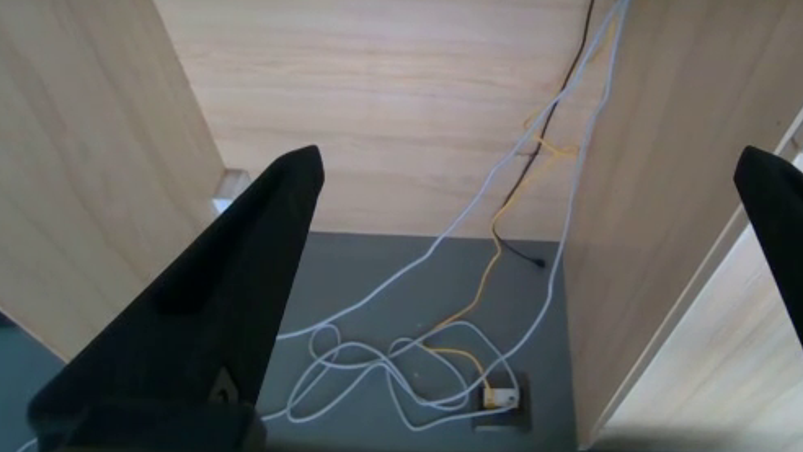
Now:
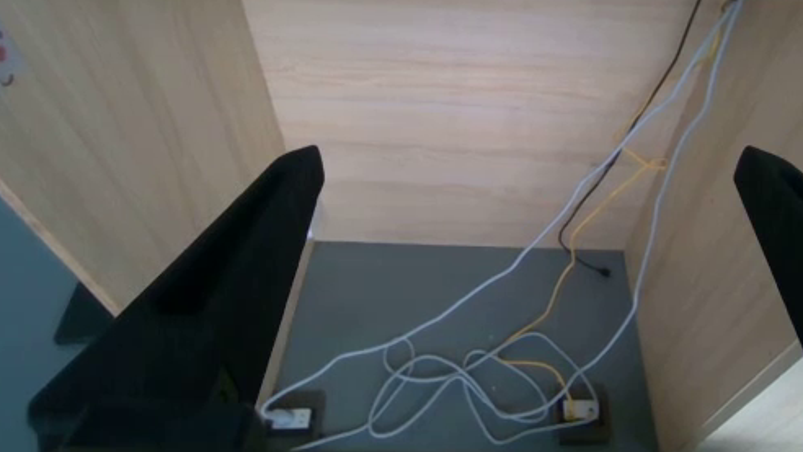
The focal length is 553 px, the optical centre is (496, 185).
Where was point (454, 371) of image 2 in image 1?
[377, 358]
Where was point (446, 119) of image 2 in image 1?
[364, 107]
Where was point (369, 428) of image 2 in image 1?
[287, 413]
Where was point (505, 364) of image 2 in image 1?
[429, 352]
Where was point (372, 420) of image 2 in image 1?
[291, 405]
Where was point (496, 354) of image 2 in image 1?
[421, 342]
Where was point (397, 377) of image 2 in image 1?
[320, 363]
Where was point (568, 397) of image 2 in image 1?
[487, 385]
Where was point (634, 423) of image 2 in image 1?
[552, 412]
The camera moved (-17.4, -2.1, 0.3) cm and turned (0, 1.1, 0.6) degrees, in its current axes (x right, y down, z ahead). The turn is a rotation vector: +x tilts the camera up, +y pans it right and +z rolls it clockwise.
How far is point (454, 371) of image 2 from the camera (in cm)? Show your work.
In image 1: (377, 358)
Lens distortion: small
Corrected for the turn = (377, 358) rotated by (0, -1.1, -0.6) degrees = (368, 360)
Shift in x = 368 - 454 = -86 px
Pixels from centre = 368 - 496 = -128 px
Depth = (focal length * move right - pixels from centre * move ahead) / shift = (553 * (-17.4) - (-128) * 0.3) / (-86) = (-9622.2 - (-38.4)) / (-86) = -9583.8 / (-86) = 111.4 cm
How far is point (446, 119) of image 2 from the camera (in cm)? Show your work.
In image 1: (364, 107)
Lens distortion: small
Corrected for the turn = (364, 107) rotated by (0, -1.1, -0.6) degrees = (352, 108)
Shift in x = 352 - 446 = -94 px
Pixels from centre = 352 - 496 = -144 px
Depth = (focal length * move right - pixels from centre * move ahead) / shift = (553 * (-17.4) - (-144) * 0.3) / (-94) = (-9622.2 - (-43.2)) / (-94) = -9579 / (-94) = 101.9 cm
